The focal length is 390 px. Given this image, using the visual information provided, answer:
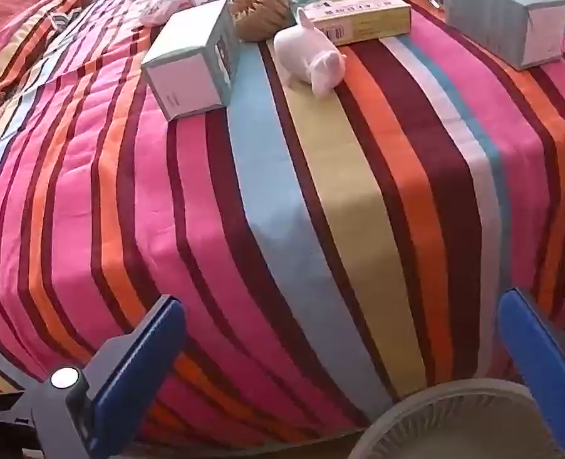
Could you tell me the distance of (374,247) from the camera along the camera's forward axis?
191 millimetres

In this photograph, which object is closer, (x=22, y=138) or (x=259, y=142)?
(x=259, y=142)

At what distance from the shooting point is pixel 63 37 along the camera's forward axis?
0.513m

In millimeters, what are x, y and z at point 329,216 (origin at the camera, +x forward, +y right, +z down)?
(185, 23, -6)

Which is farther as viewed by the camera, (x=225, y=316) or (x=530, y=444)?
(x=530, y=444)

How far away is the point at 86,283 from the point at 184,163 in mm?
92

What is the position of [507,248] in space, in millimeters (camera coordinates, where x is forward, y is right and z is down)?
(201, 133, 14)

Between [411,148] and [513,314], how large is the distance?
0.117 metres

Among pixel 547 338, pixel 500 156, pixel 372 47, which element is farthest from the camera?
pixel 372 47

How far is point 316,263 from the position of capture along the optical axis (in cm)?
19.3

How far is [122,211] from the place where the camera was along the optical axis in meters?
0.211

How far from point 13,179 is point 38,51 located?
1.247 ft

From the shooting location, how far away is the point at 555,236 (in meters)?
0.202

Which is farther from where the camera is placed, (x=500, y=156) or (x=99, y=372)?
(x=500, y=156)

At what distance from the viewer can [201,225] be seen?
0.194 metres

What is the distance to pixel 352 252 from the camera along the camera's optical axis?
192 mm

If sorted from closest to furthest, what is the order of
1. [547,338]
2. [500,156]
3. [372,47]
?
[547,338]
[500,156]
[372,47]

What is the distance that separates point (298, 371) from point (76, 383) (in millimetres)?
190

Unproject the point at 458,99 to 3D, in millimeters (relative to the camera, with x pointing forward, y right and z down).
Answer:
(196, 101, -75)

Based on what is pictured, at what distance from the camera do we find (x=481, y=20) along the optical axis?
20.3cm

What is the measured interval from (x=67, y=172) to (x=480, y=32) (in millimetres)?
307

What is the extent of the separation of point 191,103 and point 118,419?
20.1 centimetres

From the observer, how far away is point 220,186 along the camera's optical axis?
0.670 feet
